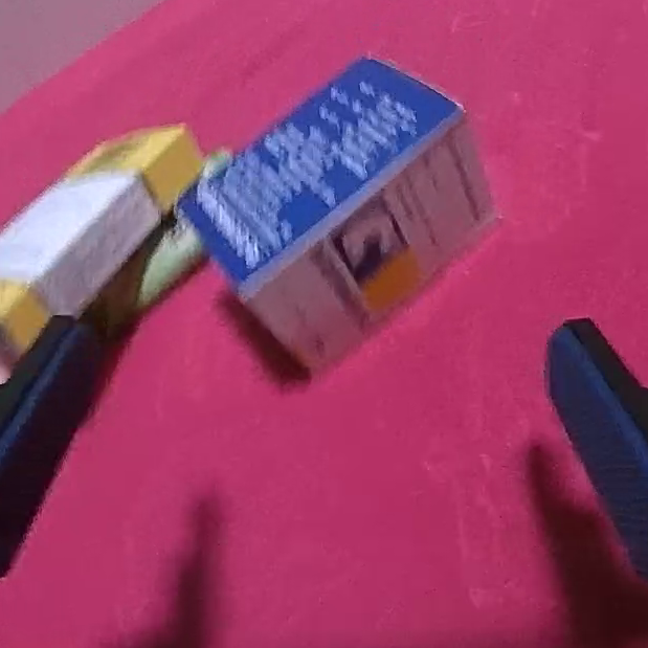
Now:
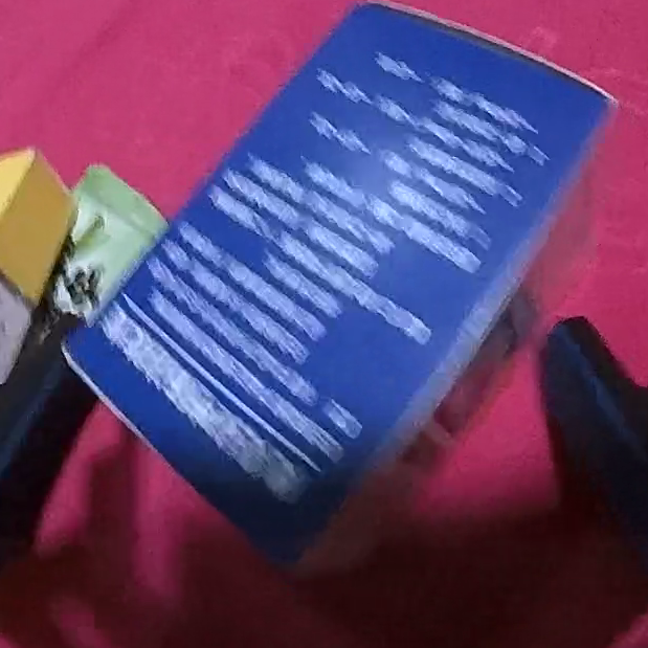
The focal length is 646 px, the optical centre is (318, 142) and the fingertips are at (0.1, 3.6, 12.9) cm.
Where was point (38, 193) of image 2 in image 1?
[179, 153]
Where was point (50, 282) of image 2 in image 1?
[176, 205]
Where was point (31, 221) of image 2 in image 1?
[172, 168]
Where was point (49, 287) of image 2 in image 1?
[176, 205]
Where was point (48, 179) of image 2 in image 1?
[189, 147]
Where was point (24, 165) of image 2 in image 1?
[174, 137]
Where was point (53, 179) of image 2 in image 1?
[193, 147]
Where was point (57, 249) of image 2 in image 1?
[185, 185]
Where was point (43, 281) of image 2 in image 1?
[172, 201]
